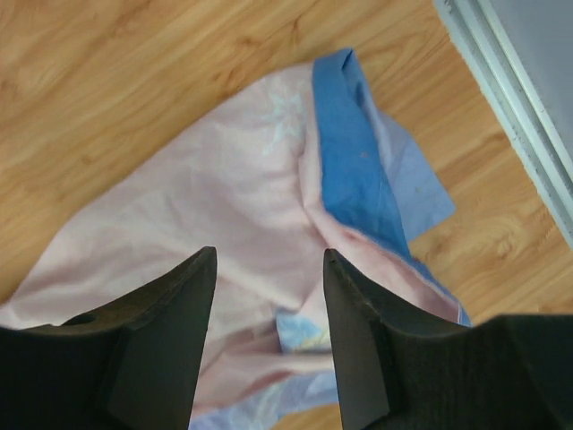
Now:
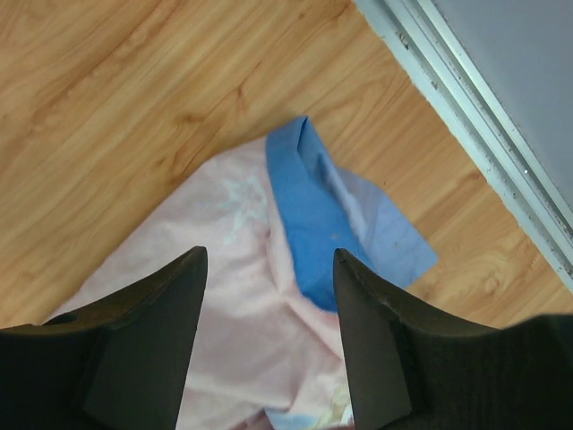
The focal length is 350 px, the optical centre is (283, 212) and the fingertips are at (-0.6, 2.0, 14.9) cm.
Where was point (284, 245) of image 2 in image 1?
[316, 158]
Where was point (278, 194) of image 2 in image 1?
[317, 111]
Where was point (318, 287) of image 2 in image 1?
[341, 206]
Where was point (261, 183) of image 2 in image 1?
[303, 104]
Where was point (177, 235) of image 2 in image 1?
[224, 135]
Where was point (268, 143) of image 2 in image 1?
[314, 68]
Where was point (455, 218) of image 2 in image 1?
[476, 174]
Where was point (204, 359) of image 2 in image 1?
[230, 249]
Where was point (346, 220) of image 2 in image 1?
[376, 147]
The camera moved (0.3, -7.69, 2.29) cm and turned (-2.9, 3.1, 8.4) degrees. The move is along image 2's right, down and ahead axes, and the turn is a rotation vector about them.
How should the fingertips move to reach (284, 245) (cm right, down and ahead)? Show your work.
Same point in image 1: (316, 158)
Lens distortion: small
Corrected for the turn = (316, 158) rotated by (2.9, -3.1, -8.4) degrees = (288, 137)
Parallax in y = 137 - 245 = -108 px
Pixels from centre = 137 - 212 = -75 px
Depth = (focal length * move down - pixels from centre * move ahead) / parallax = (350 * (-7.69) - (-75) * 2.29) / (-108) = (-2691.5 - (-171.75)) / (-108) = -2519.75 / (-108) = 23.3 cm
Right of the camera = (x - centre x) * depth / focal length = (284 - 283) * 23.3 / 350 = 0.1 cm
Down from the camera = (y - centre y) * depth / focal length = (245 - 212) * 23.3 / 350 = 2.2 cm
From the fingertips = (right, down, depth) - fingertips = (0.1, 2.2, 23.3) - (-0.6, 2.0, 14.9) = (0.7, 0.2, 8.4) cm
Would the fingertips close on that exact spot? no
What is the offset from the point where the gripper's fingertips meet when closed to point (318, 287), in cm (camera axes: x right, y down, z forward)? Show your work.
Same point in image 1: (341, 206)
Lens distortion: small
Corrected for the turn = (341, 206) rotated by (2.9, -3.1, -8.4) degrees = (319, 181)
Parallax in y = 181 - 287 = -106 px
Pixels from centre = 181 - 212 = -31 px
Depth = (focal length * move down - pixels from centre * move ahead) / parallax = (350 * (-7.69) - (-31) * 2.29) / (-106) = (-2691.5 - (-70.99)) / (-106) = -2620.51 / (-106) = 24.7 cm
Right of the camera = (x - centre x) * depth / focal length = (318 - 283) * 24.7 / 350 = 2.5 cm
Down from the camera = (y - centre y) * depth / focal length = (287 - 212) * 24.7 / 350 = 5.3 cm
From the fingertips = (right, down, depth) - fingertips = (2.5, 5.3, 24.7) - (-0.6, 2.0, 14.9) = (3.1, 3.3, 9.8) cm
Would the fingertips close on that exact spot? no
